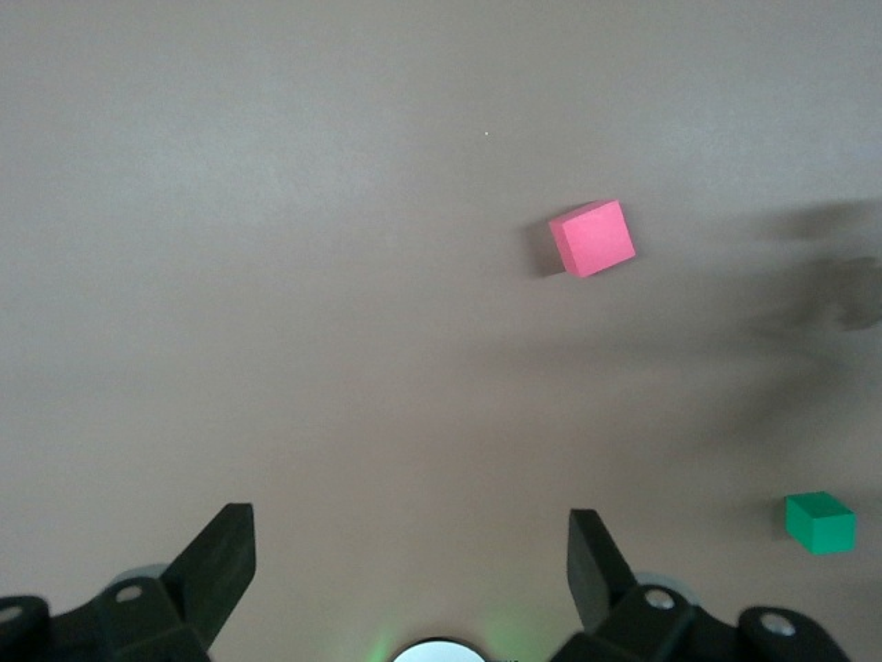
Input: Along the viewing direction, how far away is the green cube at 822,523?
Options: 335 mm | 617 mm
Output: 617 mm
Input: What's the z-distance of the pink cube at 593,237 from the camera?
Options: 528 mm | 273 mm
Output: 528 mm
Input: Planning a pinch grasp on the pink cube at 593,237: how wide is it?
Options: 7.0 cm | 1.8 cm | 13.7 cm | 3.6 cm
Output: 7.0 cm
